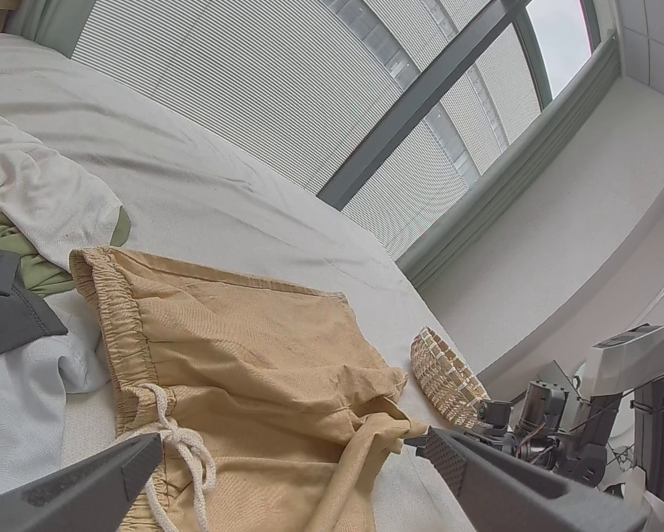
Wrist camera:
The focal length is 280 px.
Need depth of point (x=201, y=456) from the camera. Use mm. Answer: 160 millimeters from the camera.
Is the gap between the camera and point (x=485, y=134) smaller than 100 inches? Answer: Yes
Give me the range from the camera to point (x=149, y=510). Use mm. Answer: About 112 millimeters.
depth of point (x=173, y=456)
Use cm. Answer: It's 14.9 centimeters away.
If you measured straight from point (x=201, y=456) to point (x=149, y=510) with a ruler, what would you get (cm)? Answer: Somewhere around 5.3 centimeters.
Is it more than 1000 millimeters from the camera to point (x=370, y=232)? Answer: Yes
